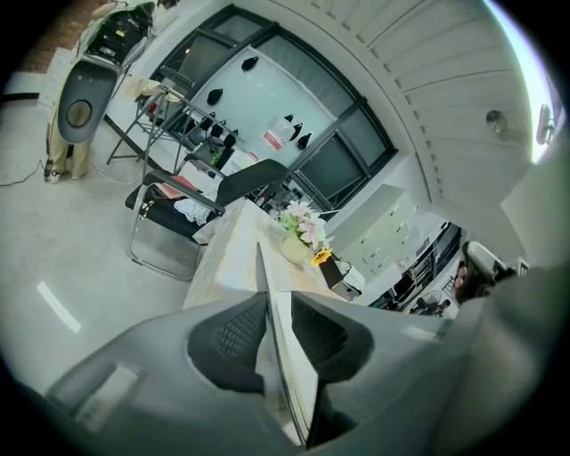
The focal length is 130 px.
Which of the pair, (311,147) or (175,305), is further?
(311,147)

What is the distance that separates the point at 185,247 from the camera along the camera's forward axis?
3.091 feet

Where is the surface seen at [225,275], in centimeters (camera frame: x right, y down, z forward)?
(-9.8, 8.6, 21.8)

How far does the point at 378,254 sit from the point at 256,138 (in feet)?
6.28

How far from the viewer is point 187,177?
46.39 inches

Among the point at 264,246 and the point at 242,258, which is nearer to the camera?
the point at 242,258

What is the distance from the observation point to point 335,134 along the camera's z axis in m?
1.54

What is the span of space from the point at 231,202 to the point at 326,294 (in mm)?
575

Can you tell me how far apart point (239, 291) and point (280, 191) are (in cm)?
189.6

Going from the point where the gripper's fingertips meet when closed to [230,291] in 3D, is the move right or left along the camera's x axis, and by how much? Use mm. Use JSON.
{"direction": "left", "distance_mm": 93}

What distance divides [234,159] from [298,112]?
116.0 centimetres

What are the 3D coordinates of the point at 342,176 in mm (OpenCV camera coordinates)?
(935, -769, 1912)

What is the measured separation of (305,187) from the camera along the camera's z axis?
1.80 meters

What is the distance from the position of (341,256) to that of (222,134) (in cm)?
212.2

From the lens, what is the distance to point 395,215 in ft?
4.21

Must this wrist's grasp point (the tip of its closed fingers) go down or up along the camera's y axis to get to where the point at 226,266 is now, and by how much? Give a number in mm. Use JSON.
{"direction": "down", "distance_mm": 22}

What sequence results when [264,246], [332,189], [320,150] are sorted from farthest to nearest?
1. [332,189]
2. [320,150]
3. [264,246]

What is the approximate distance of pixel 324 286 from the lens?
0.52 m

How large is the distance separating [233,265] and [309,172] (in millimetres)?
1944

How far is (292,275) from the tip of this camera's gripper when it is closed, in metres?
0.31

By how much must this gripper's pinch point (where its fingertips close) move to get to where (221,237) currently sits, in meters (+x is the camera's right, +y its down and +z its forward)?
(-0.198, -0.019, 0.291)

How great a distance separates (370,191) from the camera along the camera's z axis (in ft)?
5.41

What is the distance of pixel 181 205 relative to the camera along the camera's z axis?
63.6cm

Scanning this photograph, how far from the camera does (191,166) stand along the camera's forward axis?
124.5 cm

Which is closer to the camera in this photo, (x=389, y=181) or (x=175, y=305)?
(x=175, y=305)

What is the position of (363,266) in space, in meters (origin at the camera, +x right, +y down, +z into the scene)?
(1.067, 0.528, 1.559)

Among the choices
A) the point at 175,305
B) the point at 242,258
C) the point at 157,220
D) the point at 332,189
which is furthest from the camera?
the point at 332,189
